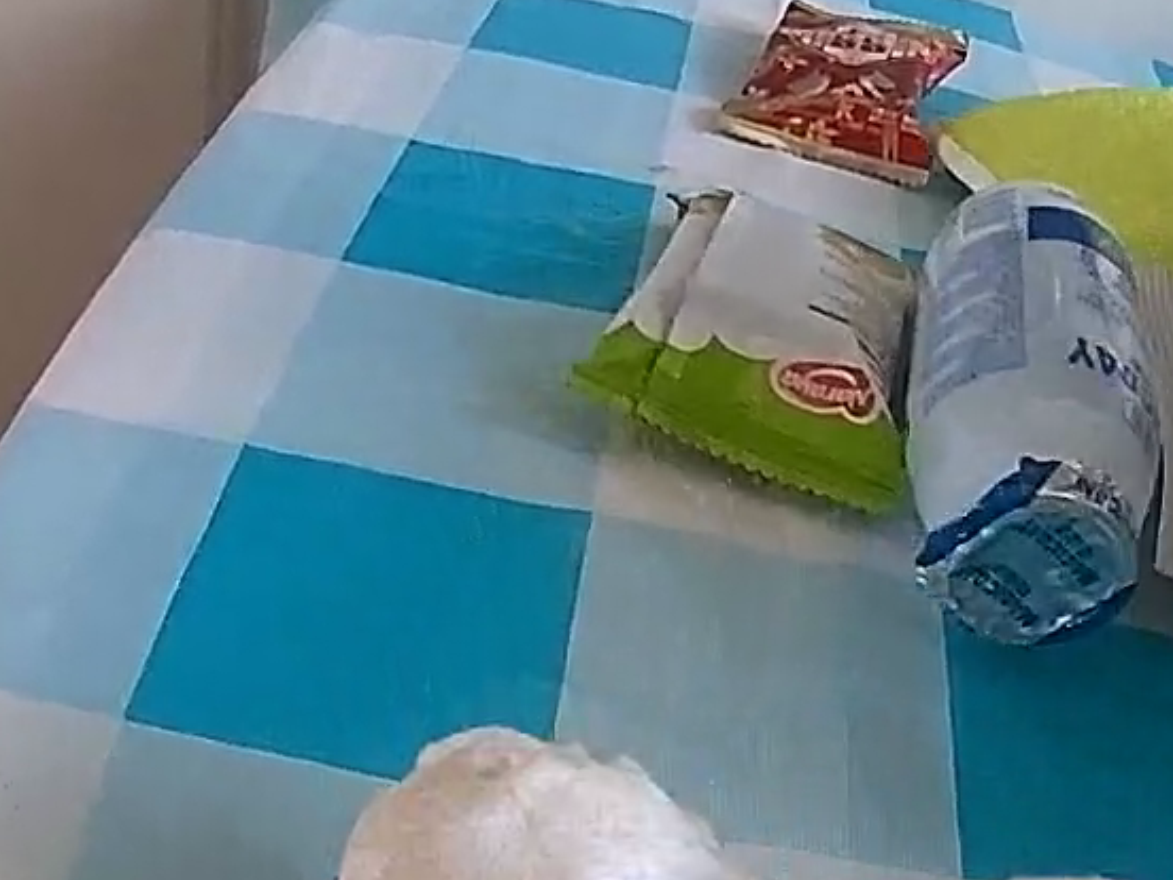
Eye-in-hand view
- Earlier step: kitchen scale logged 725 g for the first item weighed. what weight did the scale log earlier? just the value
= 725 g
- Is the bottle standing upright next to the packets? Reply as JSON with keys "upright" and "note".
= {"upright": false, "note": "The bottle is lying on its side."}
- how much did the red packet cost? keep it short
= Can't tell from the photo
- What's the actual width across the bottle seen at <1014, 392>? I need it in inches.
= 1.5
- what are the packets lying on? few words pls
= A blue and white checked tablecloth
